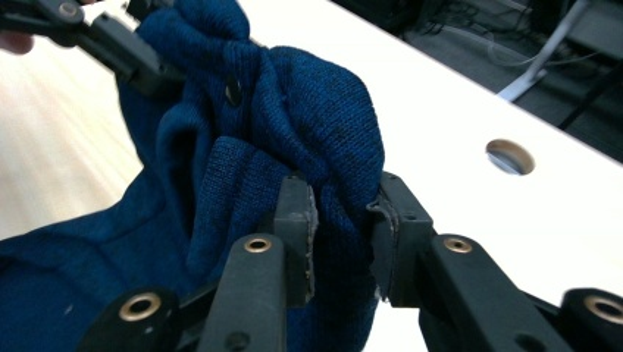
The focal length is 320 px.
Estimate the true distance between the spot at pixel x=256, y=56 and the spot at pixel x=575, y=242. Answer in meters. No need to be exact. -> approx 0.32 meters
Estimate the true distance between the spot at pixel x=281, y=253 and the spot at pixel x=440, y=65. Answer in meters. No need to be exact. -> approx 0.44 meters
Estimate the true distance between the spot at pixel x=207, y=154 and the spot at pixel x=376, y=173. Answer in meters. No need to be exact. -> approx 0.07 meters
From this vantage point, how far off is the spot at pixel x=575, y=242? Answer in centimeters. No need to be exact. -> It's about 28 centimeters away.
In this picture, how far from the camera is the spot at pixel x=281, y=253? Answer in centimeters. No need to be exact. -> 7 centimeters.
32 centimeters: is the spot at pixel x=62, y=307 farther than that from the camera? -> no
